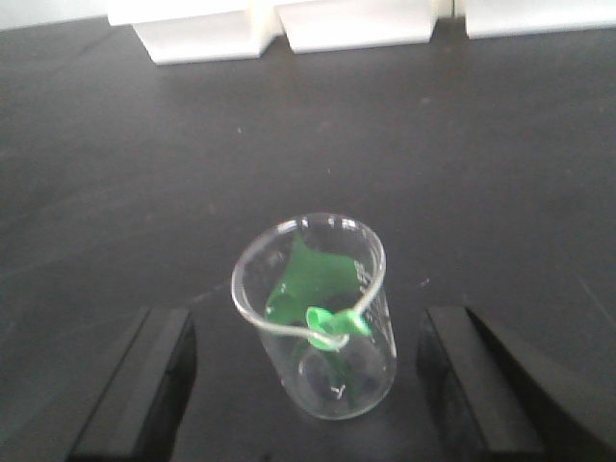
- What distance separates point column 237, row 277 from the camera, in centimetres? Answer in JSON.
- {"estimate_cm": 15.8}
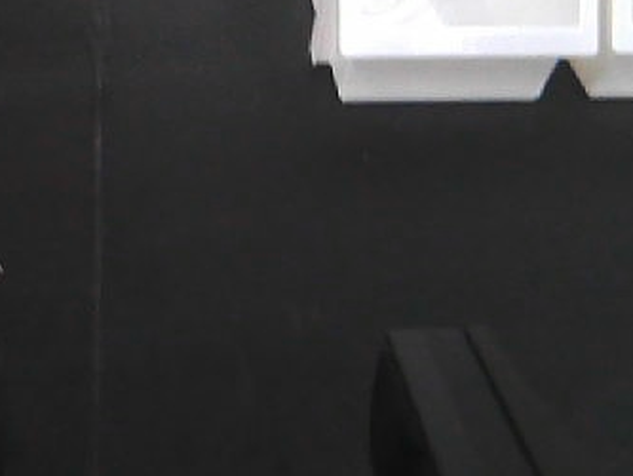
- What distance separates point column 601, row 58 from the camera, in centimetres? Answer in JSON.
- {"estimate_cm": 60.0}
